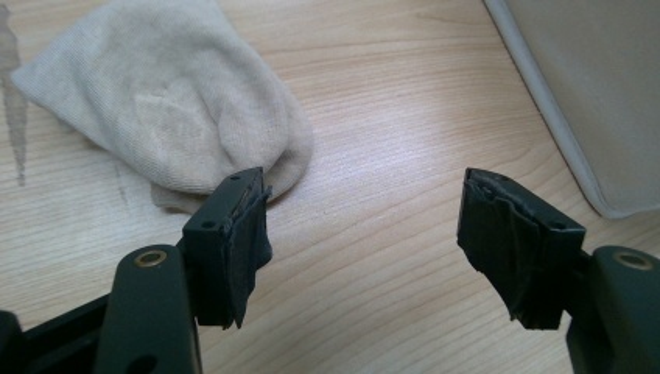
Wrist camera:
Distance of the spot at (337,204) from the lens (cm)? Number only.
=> 15.9
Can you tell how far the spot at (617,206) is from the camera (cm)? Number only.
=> 17.5
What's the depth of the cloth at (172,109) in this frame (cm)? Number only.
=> 13.2
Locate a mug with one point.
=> not in view
